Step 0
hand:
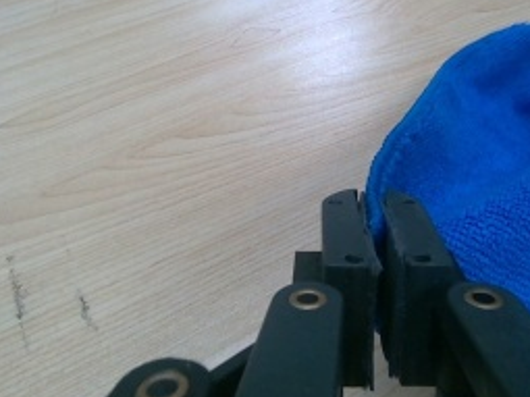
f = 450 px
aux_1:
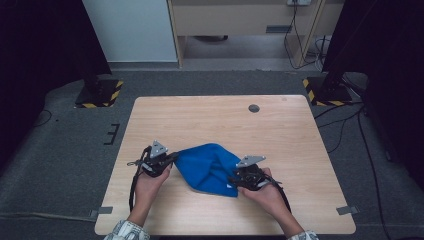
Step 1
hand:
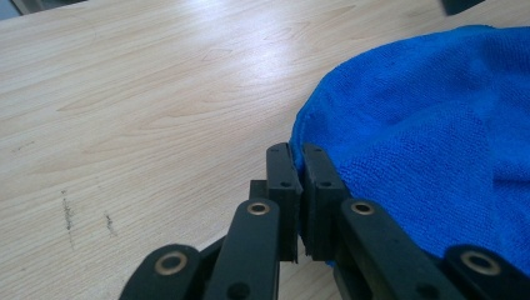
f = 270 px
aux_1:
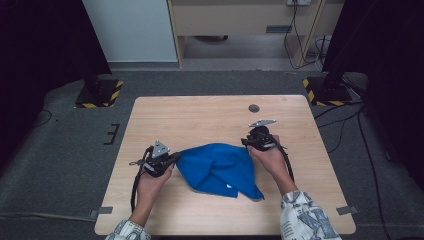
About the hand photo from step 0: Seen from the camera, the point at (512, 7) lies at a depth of 26.9 centimeters.
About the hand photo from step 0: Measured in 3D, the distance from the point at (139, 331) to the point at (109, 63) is 16.1 centimeters.
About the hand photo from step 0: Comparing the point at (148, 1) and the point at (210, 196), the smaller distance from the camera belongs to the point at (210, 196).
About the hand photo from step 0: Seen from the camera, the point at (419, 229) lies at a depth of 8.7 centimeters.
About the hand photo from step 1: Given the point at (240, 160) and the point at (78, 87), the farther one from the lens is the point at (78, 87).
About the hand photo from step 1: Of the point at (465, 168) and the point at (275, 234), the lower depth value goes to the point at (275, 234).
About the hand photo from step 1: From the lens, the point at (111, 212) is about 16.5 centimeters away.
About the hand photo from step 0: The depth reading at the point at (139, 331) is 16.7 centimeters.
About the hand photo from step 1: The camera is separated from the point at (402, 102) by 18.6 centimeters.
